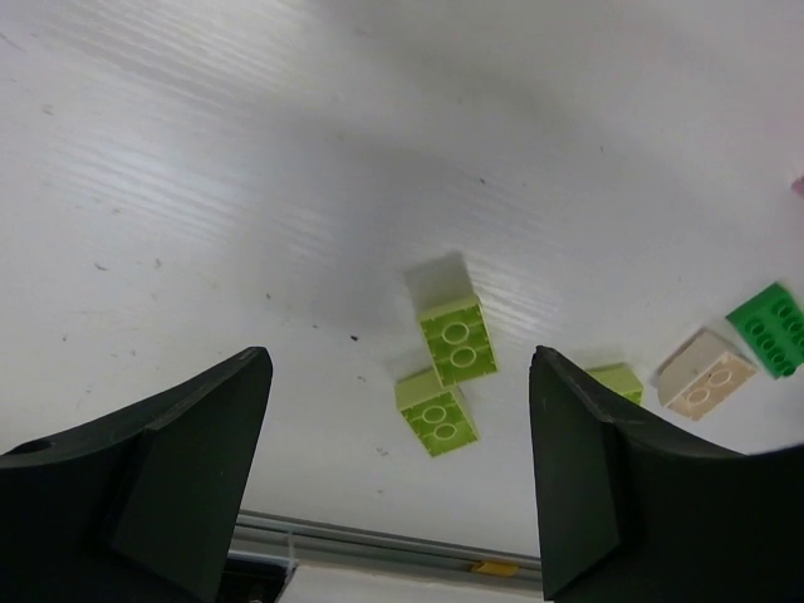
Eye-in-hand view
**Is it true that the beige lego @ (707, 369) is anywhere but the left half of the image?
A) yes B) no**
A)

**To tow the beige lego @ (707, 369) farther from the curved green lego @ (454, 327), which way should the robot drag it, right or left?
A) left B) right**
B)

